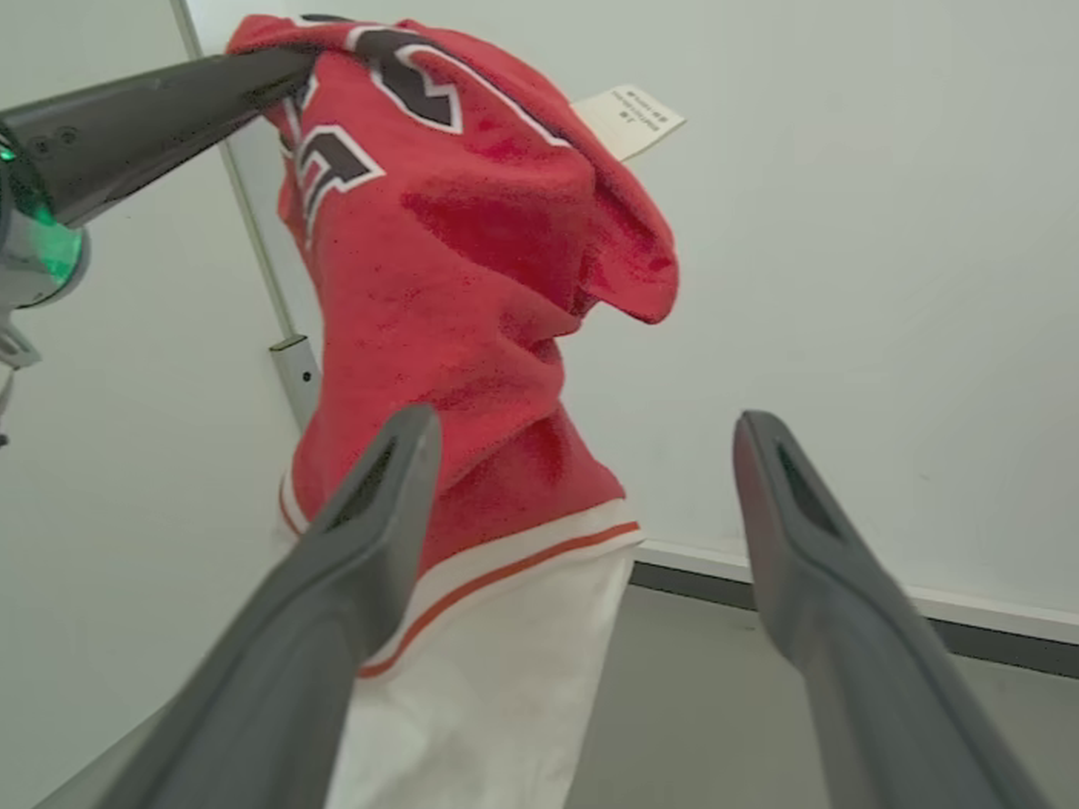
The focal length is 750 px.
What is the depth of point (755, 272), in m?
0.691
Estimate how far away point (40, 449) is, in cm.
67.9
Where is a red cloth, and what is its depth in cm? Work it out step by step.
Location: (471, 219)
Edge pixels: (435, 29), (507, 535)
Span in pixels = sqrt((507 - 435)^2 + (535 - 29)^2) = 511 px
Actual span: about 13.4 cm
Distance = focal length * actual span / span in pixels = 750 * 13.4 / 511 = 19.7 cm
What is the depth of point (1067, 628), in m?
0.665
